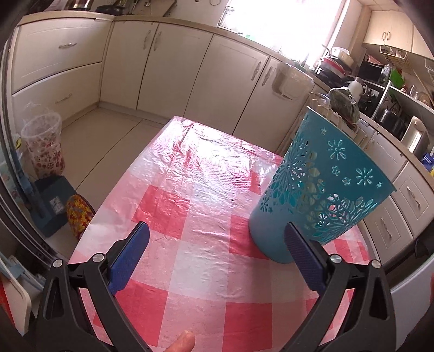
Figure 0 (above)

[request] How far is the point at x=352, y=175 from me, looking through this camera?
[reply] 3.6 inches
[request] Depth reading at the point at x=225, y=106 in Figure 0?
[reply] 41.1 inches
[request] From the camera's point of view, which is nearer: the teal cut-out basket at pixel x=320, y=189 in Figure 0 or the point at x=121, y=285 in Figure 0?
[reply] the point at x=121, y=285 in Figure 0
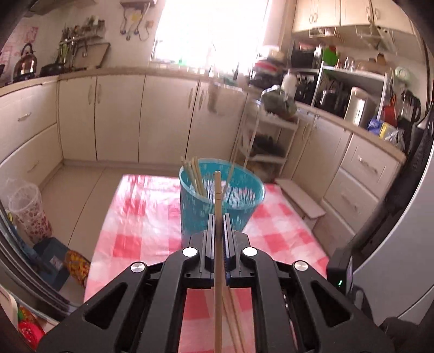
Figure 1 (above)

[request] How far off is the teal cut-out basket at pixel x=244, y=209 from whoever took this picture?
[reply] 8.2 inches
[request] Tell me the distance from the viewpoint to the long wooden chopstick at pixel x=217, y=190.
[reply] 5.2 inches
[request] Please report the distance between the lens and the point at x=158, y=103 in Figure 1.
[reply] 40.0 inches
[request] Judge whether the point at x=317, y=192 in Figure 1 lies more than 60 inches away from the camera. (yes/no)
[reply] no
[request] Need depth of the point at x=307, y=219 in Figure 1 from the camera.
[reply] 30.7 inches
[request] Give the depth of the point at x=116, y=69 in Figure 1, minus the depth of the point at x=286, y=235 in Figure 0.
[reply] 27.3 inches
